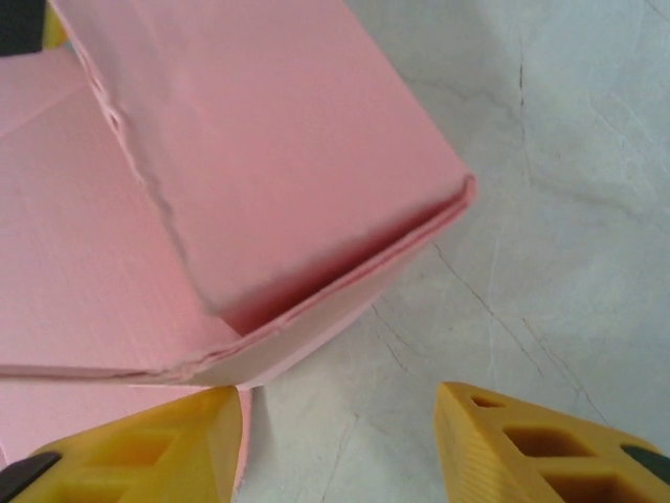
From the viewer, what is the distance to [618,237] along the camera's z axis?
0.479ft

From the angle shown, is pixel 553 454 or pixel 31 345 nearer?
pixel 553 454

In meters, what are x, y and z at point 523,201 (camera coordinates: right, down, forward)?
(0.072, -0.019, 0.152)

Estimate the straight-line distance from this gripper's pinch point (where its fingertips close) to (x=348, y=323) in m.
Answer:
0.052

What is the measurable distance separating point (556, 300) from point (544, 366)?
0.023 meters

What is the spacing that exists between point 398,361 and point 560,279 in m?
0.065

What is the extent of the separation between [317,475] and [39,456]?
10.0cm

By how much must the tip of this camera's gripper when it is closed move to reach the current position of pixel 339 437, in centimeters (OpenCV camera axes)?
(0.2, 3.0, 5.1)

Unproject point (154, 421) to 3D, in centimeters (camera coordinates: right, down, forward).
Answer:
(-3.2, 3.1, 7.4)

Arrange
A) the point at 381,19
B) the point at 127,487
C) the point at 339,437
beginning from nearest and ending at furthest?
the point at 127,487 < the point at 339,437 < the point at 381,19

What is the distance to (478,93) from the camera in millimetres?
161

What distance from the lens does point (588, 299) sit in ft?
0.470

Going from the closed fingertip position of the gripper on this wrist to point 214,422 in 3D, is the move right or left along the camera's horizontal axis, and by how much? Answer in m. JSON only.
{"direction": "left", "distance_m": 0.023}

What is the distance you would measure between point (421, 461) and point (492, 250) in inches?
3.07

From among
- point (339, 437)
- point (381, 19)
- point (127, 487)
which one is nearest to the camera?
point (127, 487)

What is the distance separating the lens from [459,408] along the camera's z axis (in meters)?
0.077

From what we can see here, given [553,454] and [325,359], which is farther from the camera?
[325,359]

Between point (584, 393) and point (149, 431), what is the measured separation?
0.137m

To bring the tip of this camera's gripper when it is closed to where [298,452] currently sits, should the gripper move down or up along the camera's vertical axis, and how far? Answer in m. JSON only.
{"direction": "down", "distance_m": 0.035}

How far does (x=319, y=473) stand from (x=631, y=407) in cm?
10.7

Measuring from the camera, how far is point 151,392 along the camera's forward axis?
150mm

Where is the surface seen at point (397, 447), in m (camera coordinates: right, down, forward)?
(0.023, 0.067, 0.141)

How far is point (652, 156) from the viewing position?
15.0 cm

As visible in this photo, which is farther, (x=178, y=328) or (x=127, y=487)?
(x=178, y=328)

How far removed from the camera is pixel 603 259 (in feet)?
0.476

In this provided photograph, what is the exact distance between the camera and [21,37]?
0.414 ft

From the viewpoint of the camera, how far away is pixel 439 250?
5.98 inches
